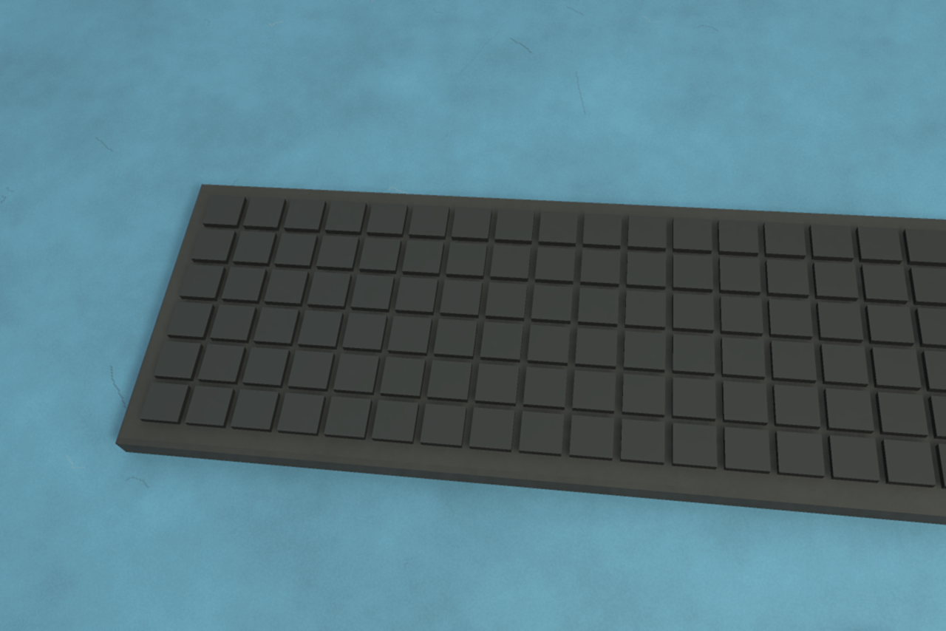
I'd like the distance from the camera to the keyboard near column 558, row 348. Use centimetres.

roughly 33.9 cm

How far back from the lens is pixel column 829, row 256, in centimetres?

roughly 35.0 cm

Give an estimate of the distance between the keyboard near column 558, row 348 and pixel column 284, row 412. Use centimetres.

roughly 11.2 cm

